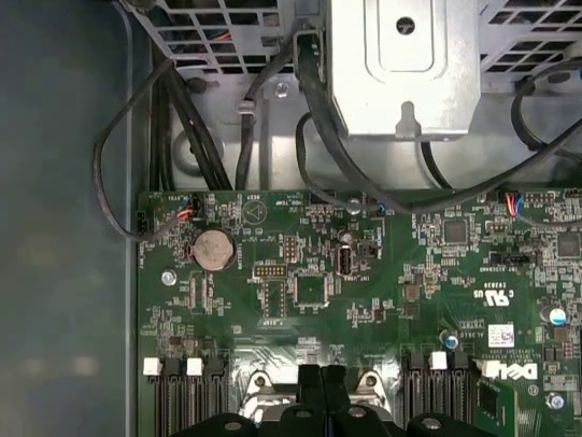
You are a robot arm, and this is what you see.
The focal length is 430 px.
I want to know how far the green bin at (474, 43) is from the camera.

I don't see a green bin.

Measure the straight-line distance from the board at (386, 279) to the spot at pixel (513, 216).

about 72 millimetres

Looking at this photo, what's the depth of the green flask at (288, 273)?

I don't see any green flask in this image.

